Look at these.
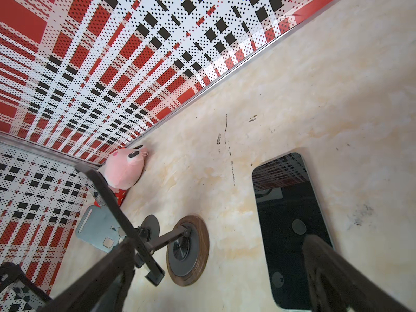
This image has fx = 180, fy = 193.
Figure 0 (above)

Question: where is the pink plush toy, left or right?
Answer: left

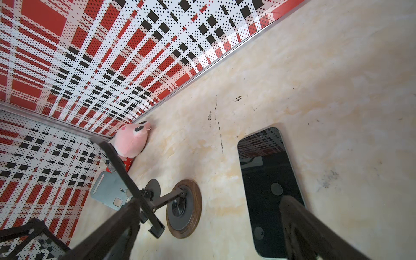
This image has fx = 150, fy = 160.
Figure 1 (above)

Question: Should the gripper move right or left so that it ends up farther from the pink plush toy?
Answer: right

